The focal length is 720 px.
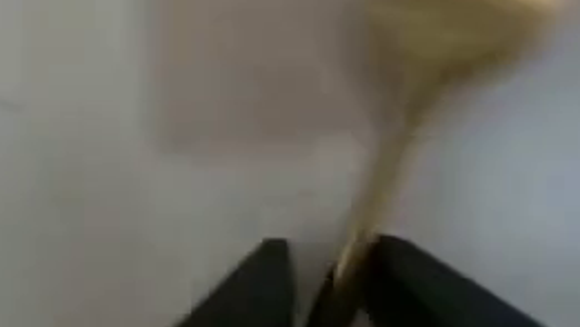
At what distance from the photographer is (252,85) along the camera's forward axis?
91 millimetres

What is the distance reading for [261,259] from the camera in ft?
0.309

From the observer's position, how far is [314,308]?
0.090m

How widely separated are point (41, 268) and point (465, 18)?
6.2 centimetres

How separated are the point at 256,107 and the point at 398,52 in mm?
19

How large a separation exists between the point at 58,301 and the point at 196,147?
2.6cm

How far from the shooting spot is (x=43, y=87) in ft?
0.301

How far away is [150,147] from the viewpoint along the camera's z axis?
0.091 m

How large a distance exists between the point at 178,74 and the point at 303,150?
18 millimetres

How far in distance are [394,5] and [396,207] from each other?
0.084ft

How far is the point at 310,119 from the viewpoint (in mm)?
90

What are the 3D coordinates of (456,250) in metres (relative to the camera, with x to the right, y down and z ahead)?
(0.020, 0.011, 0.090)

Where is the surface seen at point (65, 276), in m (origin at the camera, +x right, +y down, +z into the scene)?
(-0.028, 0.014, 0.090)

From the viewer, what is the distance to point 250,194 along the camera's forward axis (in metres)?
0.090

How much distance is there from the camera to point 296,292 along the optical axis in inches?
3.53

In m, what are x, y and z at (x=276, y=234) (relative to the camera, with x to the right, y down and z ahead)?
(-0.002, 0.009, 0.090)

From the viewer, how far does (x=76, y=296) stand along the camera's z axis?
0.296ft

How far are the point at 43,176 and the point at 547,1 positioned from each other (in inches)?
2.65
